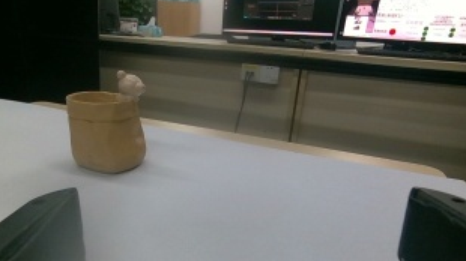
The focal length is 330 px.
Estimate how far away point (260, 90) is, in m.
1.478
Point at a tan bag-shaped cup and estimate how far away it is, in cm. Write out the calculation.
Pixel: (107, 131)
Endpoints: (71, 135), (140, 127)
Size in the image = √((140 − 71)² + (135 − 127)²) = 69 px
Real size ≈ 7.3 cm
Depth = focal length × real size ÷ size in the image = 330 × 7.3 ÷ 69 = 34.9 cm
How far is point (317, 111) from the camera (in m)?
1.441
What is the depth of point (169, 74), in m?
1.609
